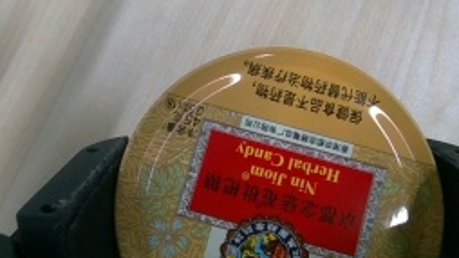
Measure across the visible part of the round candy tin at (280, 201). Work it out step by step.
Actual span ≈ 6.5 cm
Edge pixels: (118, 201), (440, 201)
Apparent span = 440 - 118 = 322 px
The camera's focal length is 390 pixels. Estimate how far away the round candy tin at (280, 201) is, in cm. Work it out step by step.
Distance from the camera = focal length × actual span / apparent span = 390 × 6.5 / 322 = 7.9 cm
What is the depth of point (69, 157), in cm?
12.9
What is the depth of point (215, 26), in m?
0.136
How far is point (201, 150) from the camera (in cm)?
7.8
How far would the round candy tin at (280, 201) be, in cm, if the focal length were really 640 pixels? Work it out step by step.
Distance from the camera = focal length × actual span / apparent span = 640 × 6.5 / 322 = 12.9 cm
